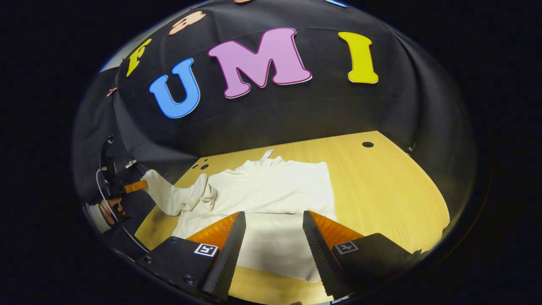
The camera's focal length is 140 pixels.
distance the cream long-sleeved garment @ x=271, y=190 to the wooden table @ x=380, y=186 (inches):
13.4
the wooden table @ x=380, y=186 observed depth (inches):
11.5
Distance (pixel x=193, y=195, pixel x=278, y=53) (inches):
27.9
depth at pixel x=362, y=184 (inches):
13.0
